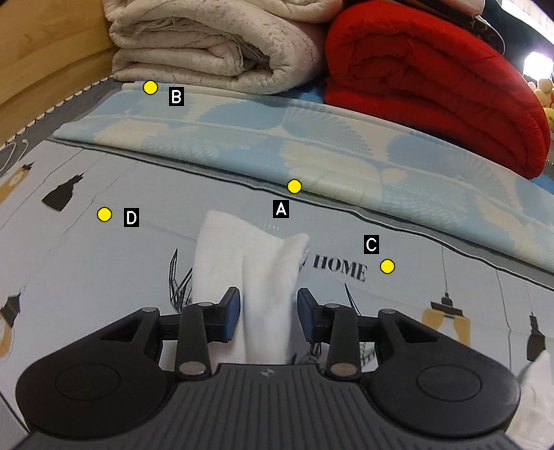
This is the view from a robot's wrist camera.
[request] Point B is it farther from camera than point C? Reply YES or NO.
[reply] YES.
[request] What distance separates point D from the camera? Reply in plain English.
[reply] Roughly 0.238 metres.
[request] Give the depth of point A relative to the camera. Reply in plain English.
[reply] I'd say 0.281 metres.
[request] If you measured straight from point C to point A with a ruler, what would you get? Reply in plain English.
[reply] 0.131 metres
